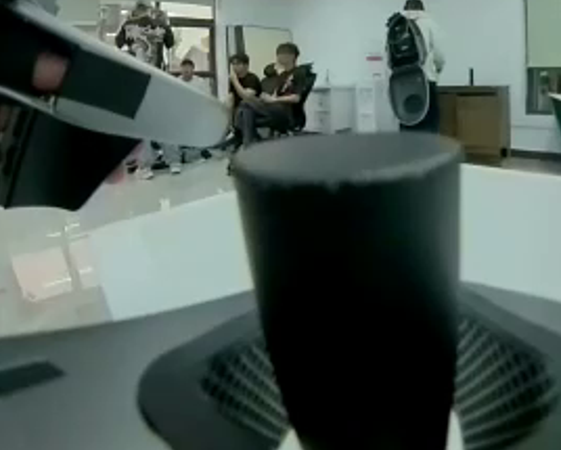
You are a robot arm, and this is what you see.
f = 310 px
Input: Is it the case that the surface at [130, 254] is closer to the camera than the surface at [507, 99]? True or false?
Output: true
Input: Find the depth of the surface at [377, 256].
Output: roughly 0.06 m
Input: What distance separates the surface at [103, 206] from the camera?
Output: roughly 2.51 m
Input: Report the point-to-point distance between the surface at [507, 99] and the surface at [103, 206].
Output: roughly 3.55 m
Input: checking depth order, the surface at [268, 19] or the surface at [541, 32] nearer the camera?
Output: the surface at [541, 32]
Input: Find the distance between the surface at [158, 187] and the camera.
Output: roughly 2.87 m
